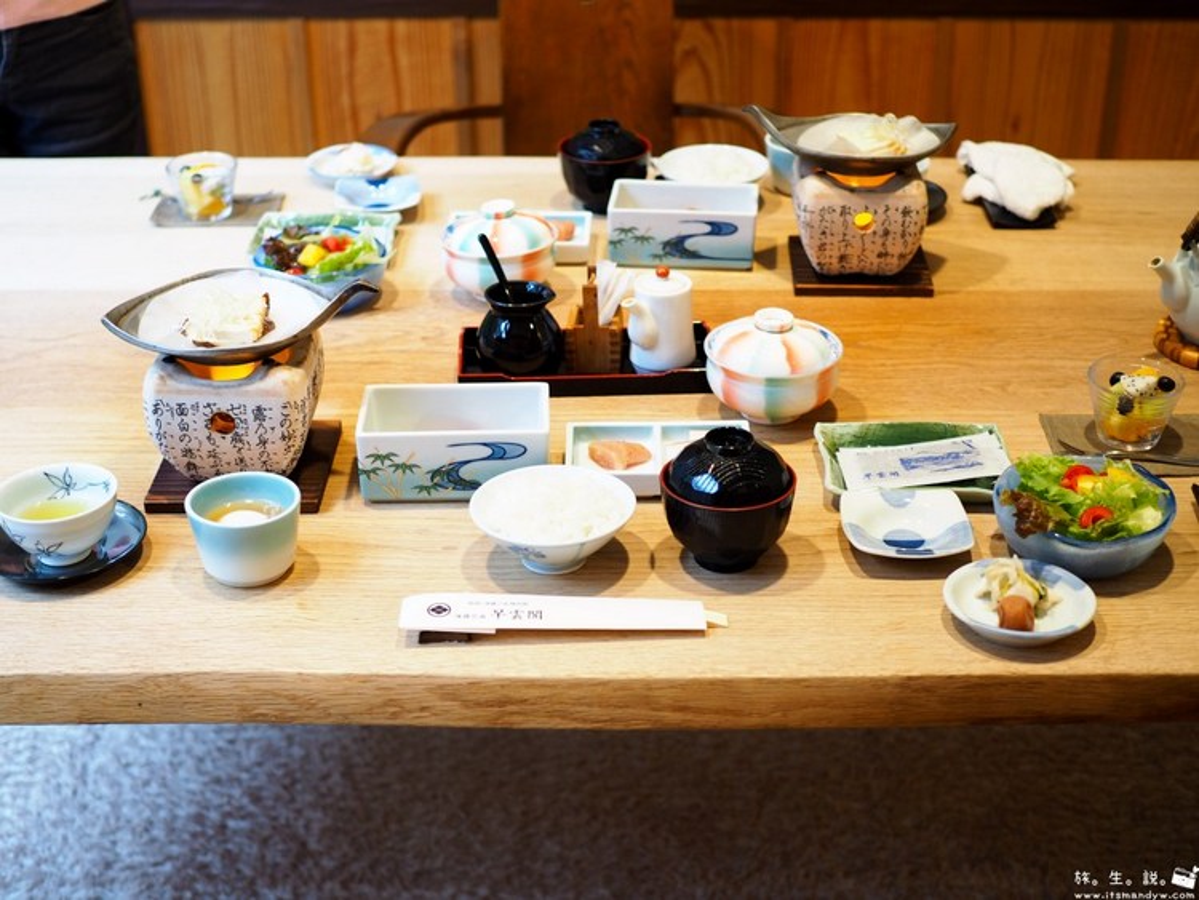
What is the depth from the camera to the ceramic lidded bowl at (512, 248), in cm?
199.5
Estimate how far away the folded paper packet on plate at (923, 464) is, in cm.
154.9
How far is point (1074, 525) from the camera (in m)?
1.35
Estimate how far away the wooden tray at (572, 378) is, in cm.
174.6
